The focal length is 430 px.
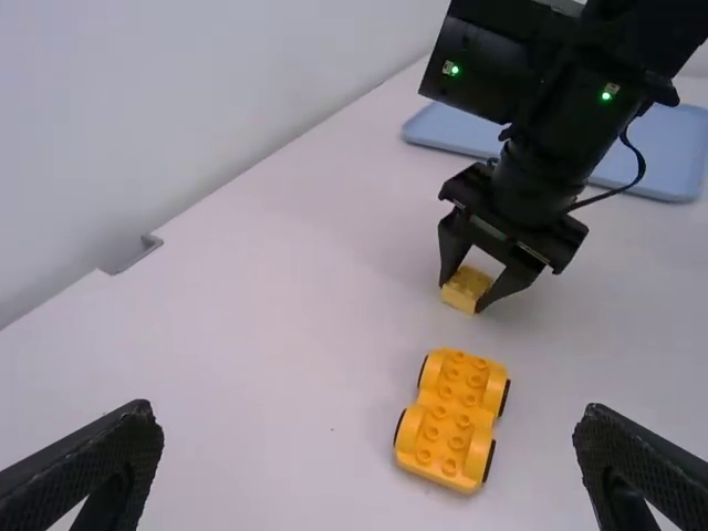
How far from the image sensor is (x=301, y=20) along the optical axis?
0.61 m

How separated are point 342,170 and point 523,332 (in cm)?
32.8

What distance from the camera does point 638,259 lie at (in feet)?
1.36

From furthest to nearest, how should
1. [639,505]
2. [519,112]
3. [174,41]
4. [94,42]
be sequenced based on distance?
1. [174,41]
2. [94,42]
3. [519,112]
4. [639,505]

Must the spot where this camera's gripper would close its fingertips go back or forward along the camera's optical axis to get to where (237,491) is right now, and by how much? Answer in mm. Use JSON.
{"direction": "forward", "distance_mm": 181}

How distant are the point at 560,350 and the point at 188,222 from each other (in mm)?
415

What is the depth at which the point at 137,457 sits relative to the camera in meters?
0.09

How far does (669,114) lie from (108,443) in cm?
79.3

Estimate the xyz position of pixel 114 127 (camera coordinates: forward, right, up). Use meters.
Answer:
(0.442, -0.257, 0.147)

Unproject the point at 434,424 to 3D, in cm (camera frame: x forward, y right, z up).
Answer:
(27.8, 4.6, -10.0)

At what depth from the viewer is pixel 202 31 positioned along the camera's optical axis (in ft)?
1.60

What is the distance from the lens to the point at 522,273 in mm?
309

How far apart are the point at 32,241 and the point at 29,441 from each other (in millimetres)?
199

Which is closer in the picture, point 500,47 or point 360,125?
point 500,47

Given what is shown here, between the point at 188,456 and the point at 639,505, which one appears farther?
the point at 188,456

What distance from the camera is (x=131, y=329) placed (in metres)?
0.39

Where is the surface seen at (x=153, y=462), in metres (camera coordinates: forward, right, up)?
(0.093, -0.046, -0.042)

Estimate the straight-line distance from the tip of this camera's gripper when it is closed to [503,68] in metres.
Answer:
0.23

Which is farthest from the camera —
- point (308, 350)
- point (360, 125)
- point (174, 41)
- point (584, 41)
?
point (360, 125)

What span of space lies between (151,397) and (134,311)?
0.346 feet

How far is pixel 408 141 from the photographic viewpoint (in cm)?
62.2

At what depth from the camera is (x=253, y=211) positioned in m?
0.52

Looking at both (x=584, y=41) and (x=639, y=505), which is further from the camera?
(x=584, y=41)

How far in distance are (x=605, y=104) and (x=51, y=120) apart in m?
0.45

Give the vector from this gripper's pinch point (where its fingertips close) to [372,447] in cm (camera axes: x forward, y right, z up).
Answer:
(19.7, 0.5, -8.6)

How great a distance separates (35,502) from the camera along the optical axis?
61 mm

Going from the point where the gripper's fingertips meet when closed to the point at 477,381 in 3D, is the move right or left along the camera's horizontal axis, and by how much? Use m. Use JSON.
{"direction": "right", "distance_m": 0.079}
